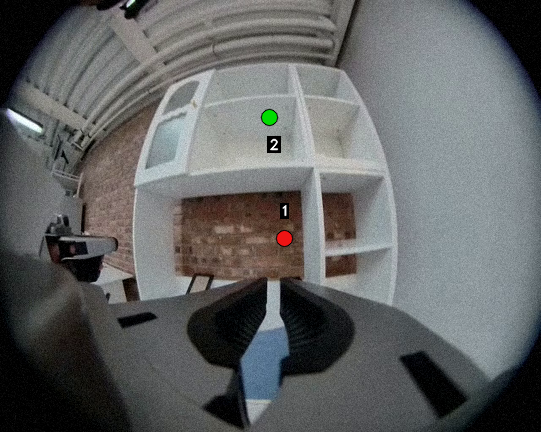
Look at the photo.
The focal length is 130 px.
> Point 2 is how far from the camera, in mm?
Around 490 millimetres.
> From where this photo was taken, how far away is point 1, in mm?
637 millimetres or so.
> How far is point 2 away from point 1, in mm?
~582 millimetres
